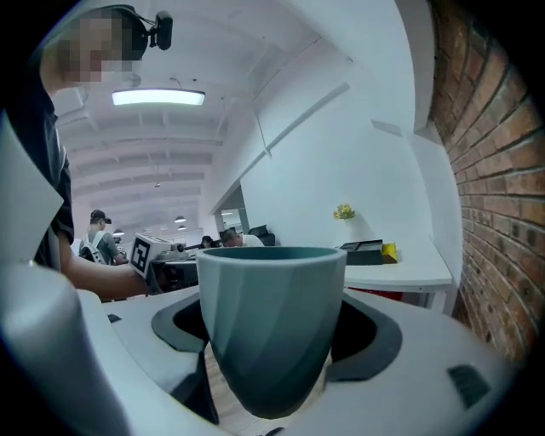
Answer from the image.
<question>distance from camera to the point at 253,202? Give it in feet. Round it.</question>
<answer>7ft.</answer>
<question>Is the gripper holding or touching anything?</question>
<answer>It seems to have a teal cup between its jaws.</answer>
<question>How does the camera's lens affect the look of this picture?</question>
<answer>The view is strongly curved like a fisheye, with dark, rounded corners.</answer>
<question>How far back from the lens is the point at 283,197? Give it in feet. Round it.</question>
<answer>5ft.</answer>
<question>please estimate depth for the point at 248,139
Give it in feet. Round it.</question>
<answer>6ft.</answer>
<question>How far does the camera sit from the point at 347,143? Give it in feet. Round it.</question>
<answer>3ft.</answer>
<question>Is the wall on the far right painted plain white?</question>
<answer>No, it's brick.</answer>
